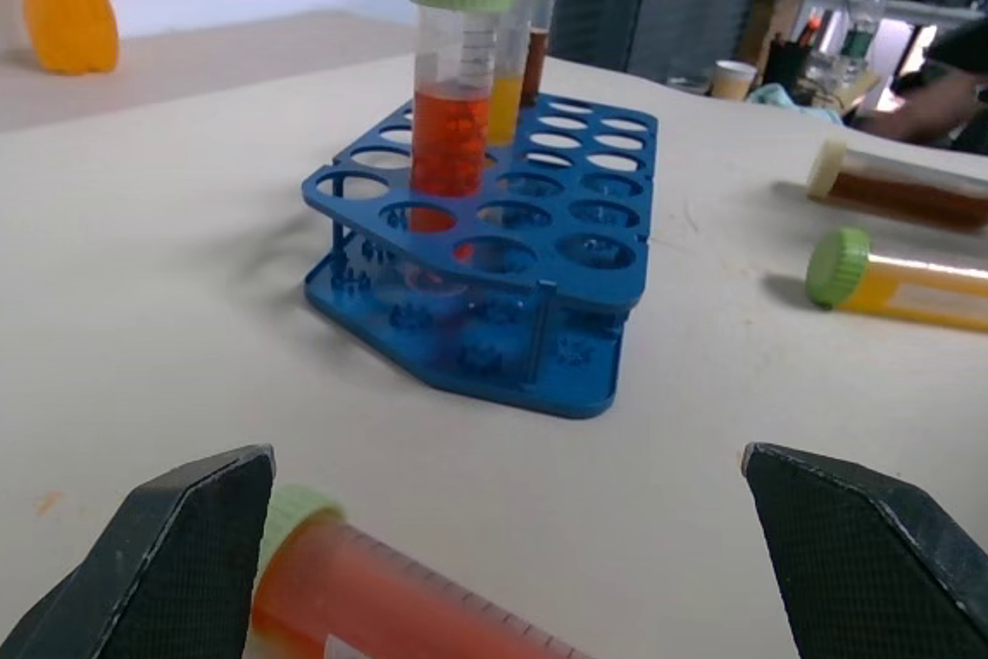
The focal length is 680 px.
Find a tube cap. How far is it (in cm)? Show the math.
Pixel: (835, 269)
Endpoints: (819, 302), (856, 228)
Apparent span = √((856 - 819)² + (302 - 228)²) = 83 px
True span ≈ 3.6 cm
Depth = focal length · true span / apparent span = 680 · 3.6 / 83 = 29.5 cm
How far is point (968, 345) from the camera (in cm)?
30.6
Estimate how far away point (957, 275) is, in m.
0.303
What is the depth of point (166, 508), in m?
0.071
